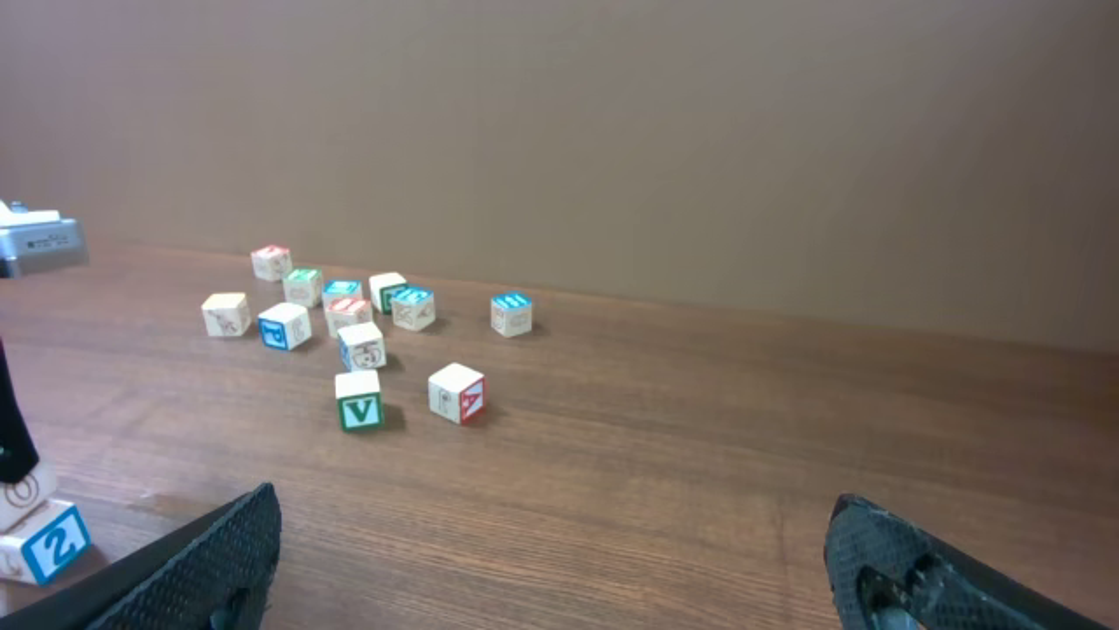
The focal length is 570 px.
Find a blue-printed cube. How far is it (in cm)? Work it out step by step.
Location: (511, 305)
Endpoints: (512, 293), (512, 336)
Size in pixels = 336 - 293 = 43 px
Actual size ≈ 4.1 cm
Depth = focal length · actual size / size in pixels = 570 · 4.1 / 43 = 54.3 cm
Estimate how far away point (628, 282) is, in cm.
61.3
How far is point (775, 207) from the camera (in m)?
0.547
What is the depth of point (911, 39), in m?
0.466
